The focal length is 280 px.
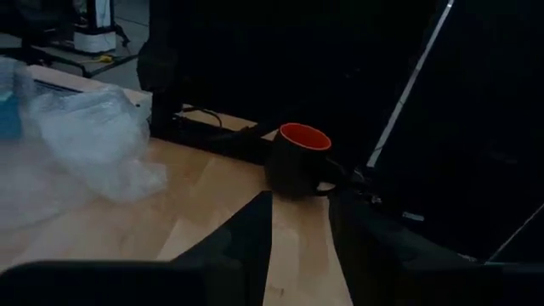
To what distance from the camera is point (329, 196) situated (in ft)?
1.674

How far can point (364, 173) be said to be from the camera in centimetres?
56.7

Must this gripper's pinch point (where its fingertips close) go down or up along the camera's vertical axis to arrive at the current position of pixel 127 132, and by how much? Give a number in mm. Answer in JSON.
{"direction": "up", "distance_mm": 54}

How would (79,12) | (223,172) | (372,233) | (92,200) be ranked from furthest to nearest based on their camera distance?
(79,12) → (223,172) → (92,200) → (372,233)

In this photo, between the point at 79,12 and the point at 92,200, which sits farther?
the point at 79,12

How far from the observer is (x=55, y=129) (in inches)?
14.72

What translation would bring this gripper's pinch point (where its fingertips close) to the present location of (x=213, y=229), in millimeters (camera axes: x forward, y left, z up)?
(271, 94, -83)

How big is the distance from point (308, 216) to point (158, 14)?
1.314 ft

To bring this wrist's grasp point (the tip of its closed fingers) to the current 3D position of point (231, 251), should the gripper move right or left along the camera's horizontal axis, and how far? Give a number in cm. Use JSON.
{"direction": "left", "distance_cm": 2.0}

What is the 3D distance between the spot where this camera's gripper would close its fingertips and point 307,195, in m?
0.374

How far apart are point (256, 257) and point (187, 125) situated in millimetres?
538

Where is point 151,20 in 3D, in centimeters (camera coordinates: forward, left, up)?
(43.1, 19.3, 21.3)

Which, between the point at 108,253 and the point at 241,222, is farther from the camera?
the point at 108,253

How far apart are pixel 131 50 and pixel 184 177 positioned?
329.8 centimetres

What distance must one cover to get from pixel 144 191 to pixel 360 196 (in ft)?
1.313

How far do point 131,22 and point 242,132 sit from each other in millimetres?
3764

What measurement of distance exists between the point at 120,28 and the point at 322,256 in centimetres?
384.4

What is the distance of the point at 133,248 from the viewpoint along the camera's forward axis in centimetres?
32.5

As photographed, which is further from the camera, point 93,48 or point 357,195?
point 93,48

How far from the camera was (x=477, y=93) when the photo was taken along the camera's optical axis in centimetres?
106.7

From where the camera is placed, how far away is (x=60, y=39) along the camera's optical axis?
2.550m

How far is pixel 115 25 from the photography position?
10.183 ft

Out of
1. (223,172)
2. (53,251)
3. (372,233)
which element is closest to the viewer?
(372,233)

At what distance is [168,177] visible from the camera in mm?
450

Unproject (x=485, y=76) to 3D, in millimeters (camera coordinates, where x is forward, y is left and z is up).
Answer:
(1036, -805, 303)

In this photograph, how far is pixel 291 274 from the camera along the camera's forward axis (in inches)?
13.77

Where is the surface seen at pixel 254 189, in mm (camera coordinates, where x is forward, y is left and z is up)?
(478, 34, -60)
